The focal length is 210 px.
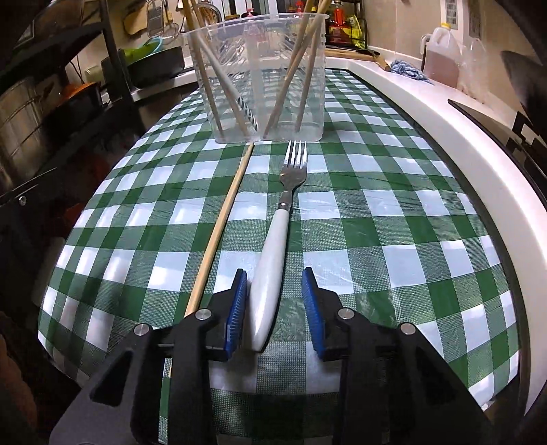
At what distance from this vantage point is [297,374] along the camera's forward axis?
0.09 m

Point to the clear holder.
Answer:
[260, 74]

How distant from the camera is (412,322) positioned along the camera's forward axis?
10.0cm

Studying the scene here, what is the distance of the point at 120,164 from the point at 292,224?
0.992 feet

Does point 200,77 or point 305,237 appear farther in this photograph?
point 200,77

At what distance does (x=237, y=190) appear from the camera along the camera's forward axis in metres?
0.19

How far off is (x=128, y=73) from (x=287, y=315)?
950 millimetres

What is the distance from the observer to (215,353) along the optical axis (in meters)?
0.06

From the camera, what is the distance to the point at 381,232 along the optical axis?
0.476 ft

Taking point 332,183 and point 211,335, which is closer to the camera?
point 211,335

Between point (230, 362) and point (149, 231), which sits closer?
point (230, 362)

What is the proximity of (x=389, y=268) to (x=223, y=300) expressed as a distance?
109 millimetres

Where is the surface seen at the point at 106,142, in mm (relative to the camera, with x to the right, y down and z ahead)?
(-715, -346, 634)

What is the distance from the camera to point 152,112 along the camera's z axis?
2.165ft

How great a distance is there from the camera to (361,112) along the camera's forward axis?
0.29 m

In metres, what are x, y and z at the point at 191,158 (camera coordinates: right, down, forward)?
(-0.102, -0.081, 0.237)

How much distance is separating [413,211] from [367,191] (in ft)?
0.15

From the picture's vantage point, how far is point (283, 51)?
0.516 ft
